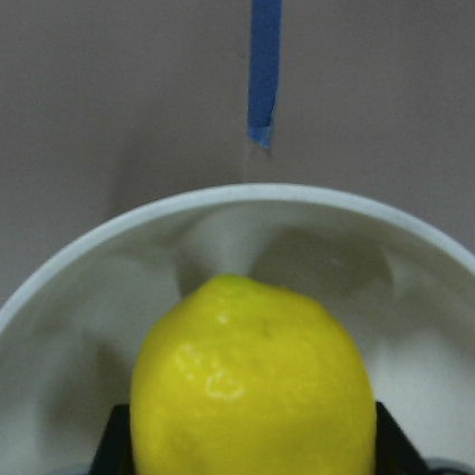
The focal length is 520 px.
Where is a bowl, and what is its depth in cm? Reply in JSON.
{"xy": [457, 363], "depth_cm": 18.0}
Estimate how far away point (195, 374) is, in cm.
13.6
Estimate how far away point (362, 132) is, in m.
0.181
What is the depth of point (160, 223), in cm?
17.4
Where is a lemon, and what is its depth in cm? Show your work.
Position in the image: (254, 407)
Endpoints: (131, 392), (371, 392)
Size in pixels = 371 - 131 = 240 px
Physical size ≈ 6.7 cm
Depth = focal length × physical size / size in pixels = 520 × 6.7 / 240 = 14.5 cm
